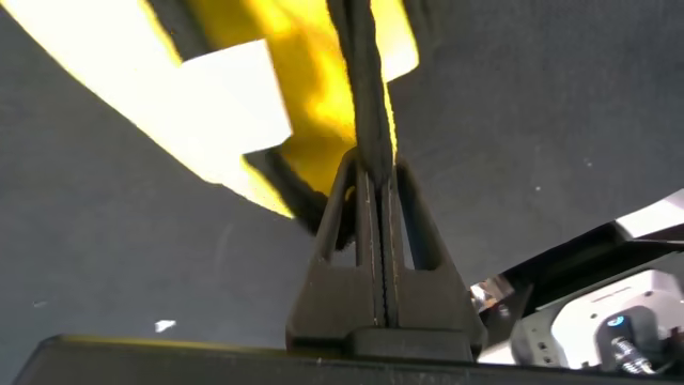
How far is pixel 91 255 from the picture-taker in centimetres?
24.6

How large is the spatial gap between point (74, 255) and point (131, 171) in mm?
86

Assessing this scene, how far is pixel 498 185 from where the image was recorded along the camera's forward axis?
0.882 feet

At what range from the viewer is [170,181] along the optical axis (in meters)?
0.226

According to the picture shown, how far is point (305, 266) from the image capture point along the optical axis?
28.4cm

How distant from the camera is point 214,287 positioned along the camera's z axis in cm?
28.0

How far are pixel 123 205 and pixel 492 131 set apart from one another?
0.845 ft

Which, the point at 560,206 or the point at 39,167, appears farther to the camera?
the point at 560,206

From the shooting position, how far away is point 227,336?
12.39 inches

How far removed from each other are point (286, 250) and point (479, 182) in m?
0.158

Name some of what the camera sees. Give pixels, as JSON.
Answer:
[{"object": "white tag", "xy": [231, 102]}]

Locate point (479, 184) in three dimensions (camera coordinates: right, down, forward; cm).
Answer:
(11.1, -0.5, 26.5)

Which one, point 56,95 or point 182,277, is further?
point 182,277

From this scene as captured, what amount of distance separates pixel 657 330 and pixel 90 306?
0.577 meters

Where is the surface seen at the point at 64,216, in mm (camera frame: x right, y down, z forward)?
(-180, 17, 227)

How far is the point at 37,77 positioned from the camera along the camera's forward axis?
0.183 m

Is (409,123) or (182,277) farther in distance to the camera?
(182,277)

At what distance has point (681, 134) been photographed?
0.885 ft
